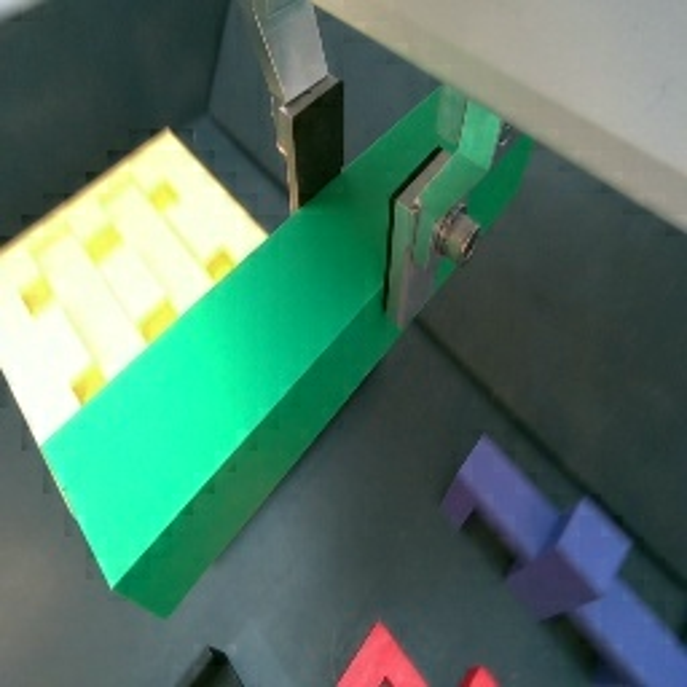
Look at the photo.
how about the bar at (x=216, y=366), is it farther than 300 millimeters from the camera No.
